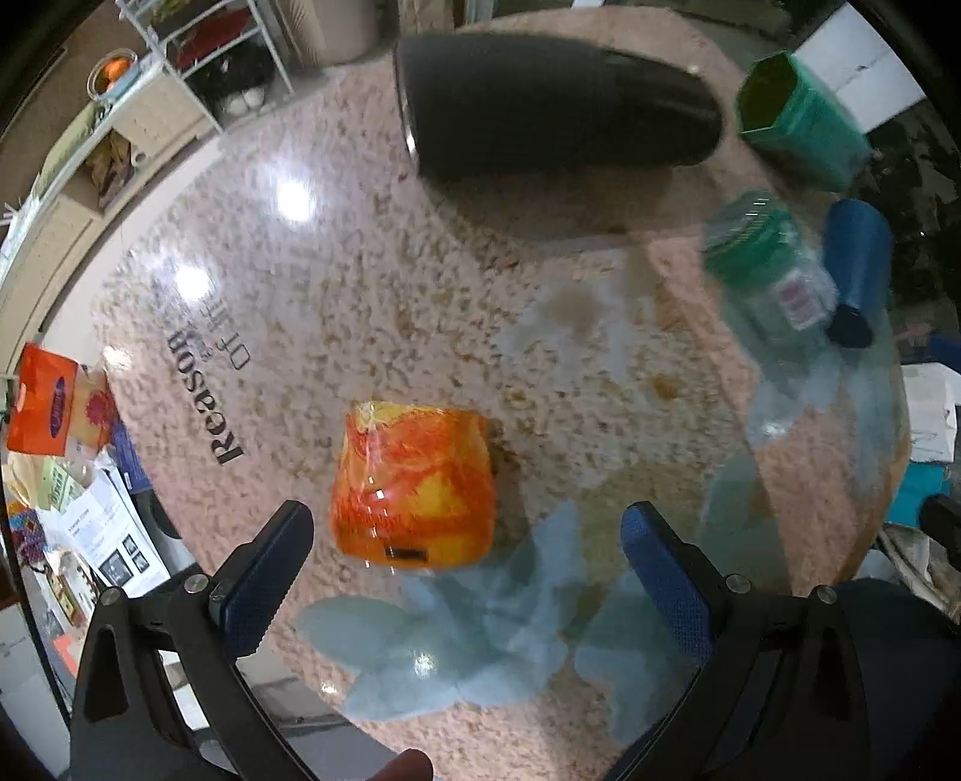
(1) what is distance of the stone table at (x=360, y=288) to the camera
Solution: 174 mm
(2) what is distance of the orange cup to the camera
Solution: 114 mm
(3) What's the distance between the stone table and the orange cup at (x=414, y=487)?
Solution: 110 mm
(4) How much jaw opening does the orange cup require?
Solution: 59 mm
